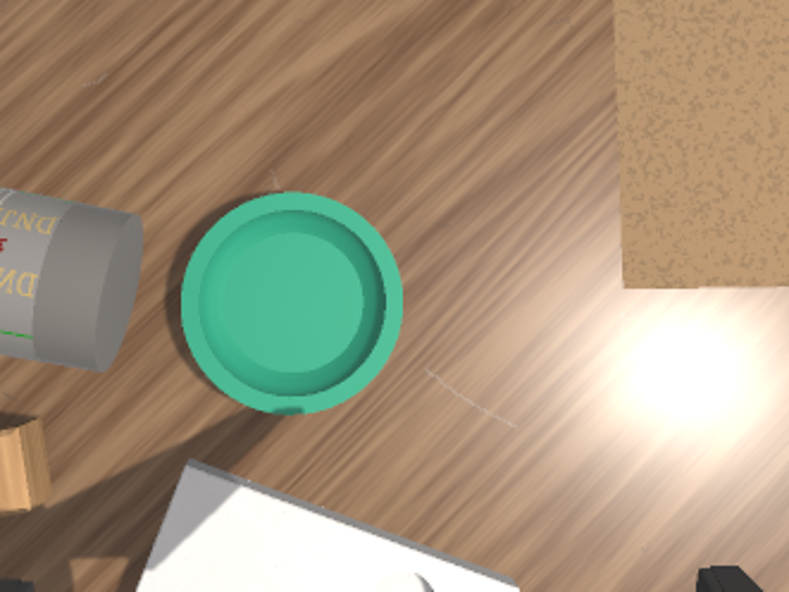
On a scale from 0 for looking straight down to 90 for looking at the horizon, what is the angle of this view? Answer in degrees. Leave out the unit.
6
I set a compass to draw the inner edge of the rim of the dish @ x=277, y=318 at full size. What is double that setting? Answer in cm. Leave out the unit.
5.2
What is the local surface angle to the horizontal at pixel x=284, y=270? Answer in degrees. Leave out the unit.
0
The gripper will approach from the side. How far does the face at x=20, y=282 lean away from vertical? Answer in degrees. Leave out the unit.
86
